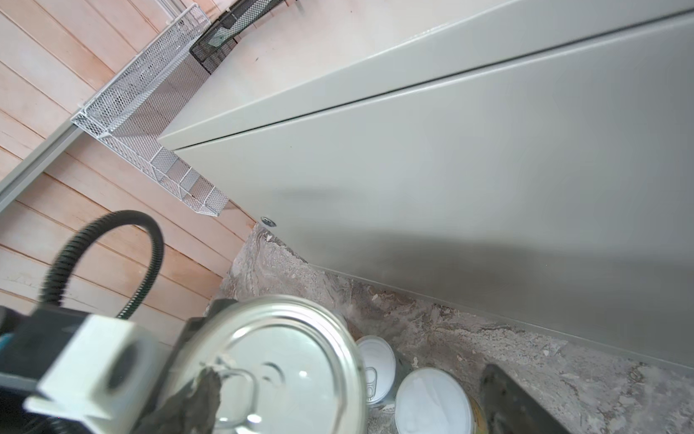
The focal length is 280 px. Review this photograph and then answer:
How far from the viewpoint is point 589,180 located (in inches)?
5.56

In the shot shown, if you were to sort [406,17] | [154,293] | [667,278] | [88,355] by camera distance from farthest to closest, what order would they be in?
[154,293]
[667,278]
[406,17]
[88,355]

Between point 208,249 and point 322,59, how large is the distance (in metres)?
0.754

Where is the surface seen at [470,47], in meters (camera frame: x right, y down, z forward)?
(0.050, -0.065, 0.115)

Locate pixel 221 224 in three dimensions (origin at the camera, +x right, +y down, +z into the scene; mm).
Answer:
(-371, 21, 828)

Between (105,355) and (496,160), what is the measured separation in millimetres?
206

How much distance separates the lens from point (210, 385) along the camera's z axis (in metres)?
0.086

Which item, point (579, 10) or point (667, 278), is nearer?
point (579, 10)

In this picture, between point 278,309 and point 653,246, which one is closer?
point 278,309

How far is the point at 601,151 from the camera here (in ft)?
0.416

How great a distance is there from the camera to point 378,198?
24.7cm

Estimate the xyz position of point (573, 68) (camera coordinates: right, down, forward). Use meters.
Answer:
(0.085, -0.052, 0.106)

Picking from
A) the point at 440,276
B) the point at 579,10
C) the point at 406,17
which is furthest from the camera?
the point at 440,276

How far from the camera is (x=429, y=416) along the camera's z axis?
0.268 m

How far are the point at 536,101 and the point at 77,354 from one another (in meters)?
0.214

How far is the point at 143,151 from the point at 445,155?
2.207 feet

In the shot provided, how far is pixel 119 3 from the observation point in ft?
2.004

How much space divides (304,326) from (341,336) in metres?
0.018

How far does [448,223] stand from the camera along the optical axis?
0.754ft

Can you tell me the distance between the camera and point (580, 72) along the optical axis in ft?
0.348

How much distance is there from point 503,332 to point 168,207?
770 mm

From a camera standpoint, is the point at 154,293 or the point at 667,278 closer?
the point at 667,278

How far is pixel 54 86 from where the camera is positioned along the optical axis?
54.8 cm
